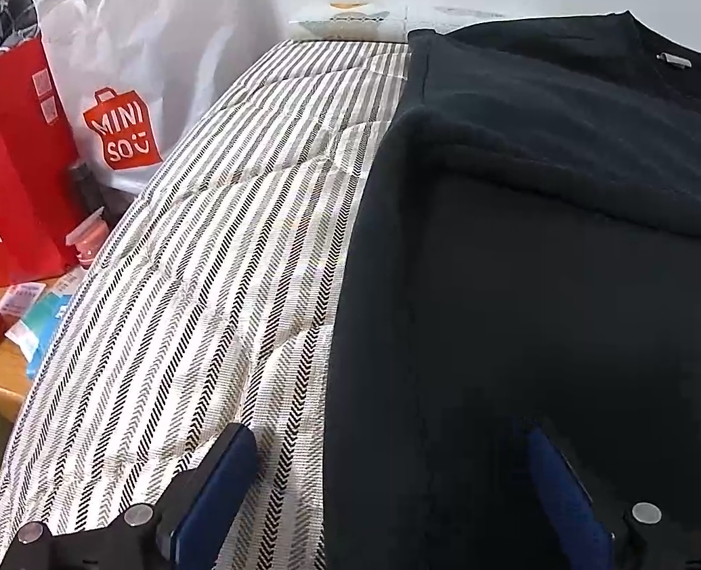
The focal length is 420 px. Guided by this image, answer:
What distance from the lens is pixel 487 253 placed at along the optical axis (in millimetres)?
154

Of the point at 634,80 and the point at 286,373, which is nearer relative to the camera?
the point at 286,373

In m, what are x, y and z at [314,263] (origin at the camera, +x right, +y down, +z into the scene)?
(-0.014, -0.008, 0.161)

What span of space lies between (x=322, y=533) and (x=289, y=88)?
0.285 meters

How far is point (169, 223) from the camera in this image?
0.186 m

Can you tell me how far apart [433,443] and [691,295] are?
0.133 meters

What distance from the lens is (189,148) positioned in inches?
9.23

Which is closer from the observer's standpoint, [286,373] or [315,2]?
[286,373]

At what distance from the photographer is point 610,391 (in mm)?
113

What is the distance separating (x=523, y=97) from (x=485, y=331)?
15.2 centimetres

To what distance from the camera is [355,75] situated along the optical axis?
0.297 meters

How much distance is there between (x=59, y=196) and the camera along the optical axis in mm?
375

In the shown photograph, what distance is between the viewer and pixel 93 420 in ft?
0.387

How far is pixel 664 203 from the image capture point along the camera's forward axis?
16.1 centimetres

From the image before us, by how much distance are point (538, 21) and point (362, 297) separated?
0.363m

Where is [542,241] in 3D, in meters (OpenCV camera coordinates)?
(0.078, -0.019, 0.158)

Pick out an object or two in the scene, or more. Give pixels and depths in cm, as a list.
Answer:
- orange logo [124,130]: 36.8 cm
- striped grey-and-white quilted mattress cover [181,283]: 16.0 cm
